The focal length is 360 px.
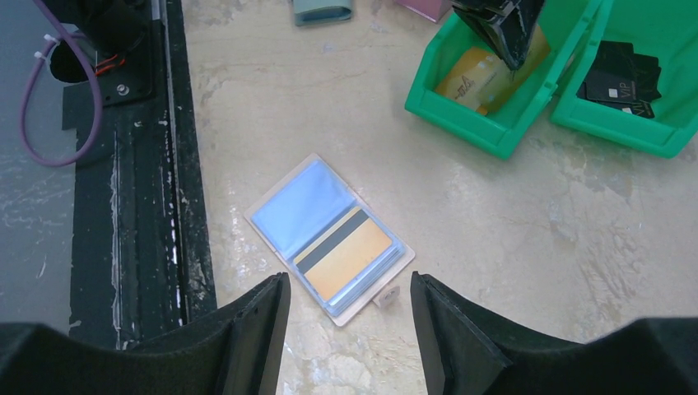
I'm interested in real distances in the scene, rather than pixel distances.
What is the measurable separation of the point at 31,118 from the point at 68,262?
0.207 meters

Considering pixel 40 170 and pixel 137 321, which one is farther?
pixel 40 170

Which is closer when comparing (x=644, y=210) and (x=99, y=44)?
(x=644, y=210)

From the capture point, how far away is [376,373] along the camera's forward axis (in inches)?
12.90

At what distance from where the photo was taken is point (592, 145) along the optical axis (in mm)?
387

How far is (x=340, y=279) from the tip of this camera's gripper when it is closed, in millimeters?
197

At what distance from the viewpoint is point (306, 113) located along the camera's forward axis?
425 mm

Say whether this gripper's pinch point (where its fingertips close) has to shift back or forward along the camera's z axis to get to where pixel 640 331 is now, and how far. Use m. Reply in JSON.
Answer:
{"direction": "back", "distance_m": 0.112}

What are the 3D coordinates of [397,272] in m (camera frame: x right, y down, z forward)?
(0.042, 0.070, 0.352)

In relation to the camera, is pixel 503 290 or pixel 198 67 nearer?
pixel 503 290

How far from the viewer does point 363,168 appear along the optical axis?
396mm

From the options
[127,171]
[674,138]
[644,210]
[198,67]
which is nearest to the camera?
[674,138]

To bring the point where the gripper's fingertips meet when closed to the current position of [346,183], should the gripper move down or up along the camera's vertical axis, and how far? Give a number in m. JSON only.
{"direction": "up", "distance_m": 0.055}

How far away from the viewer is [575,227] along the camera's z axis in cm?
35.9

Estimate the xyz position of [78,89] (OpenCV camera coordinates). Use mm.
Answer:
(-353, -143, 450)

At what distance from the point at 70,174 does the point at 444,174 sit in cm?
43.0

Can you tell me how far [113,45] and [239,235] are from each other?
296mm

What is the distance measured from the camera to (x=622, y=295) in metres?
0.334

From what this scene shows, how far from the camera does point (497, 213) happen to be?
1.211 feet

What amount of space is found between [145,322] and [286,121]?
0.857ft

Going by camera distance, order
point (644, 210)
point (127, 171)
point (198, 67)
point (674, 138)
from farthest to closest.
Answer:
point (198, 67), point (127, 171), point (644, 210), point (674, 138)

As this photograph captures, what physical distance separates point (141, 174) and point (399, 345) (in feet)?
1.122

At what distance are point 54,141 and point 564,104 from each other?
1.907ft

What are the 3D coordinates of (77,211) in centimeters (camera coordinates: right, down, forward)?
(-31.1, 1.1, 39.5)

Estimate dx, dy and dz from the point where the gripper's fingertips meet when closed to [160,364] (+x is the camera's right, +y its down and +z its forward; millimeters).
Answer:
(-25, -13, -97)

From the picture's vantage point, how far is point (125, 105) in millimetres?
440

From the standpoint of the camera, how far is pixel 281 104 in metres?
0.431
